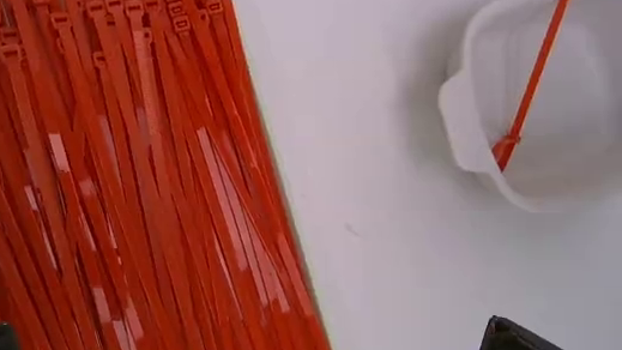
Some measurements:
The white plastic container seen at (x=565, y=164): how far in front of the fingers, along the direction the hand points in m? A rough figure will do. Tell me briefly.
Answer: 0.25 meters or so.
Align with the white plastic container: left or right? Tell me briefly.
Answer: Right.
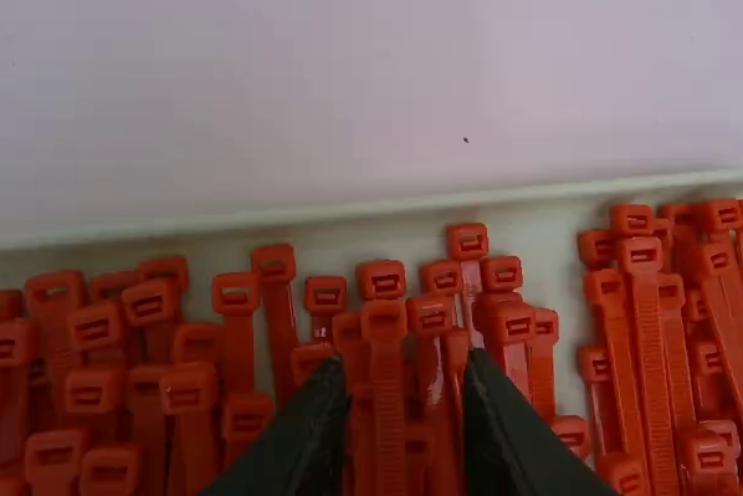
The tray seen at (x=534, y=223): how far in front of the fingers, along the direction the hand points in m? A rough figure will do. Tell me briefly.
Answer: 0.04 meters or so.
Align with the tray: left or right? Tell me briefly.
Answer: Right.
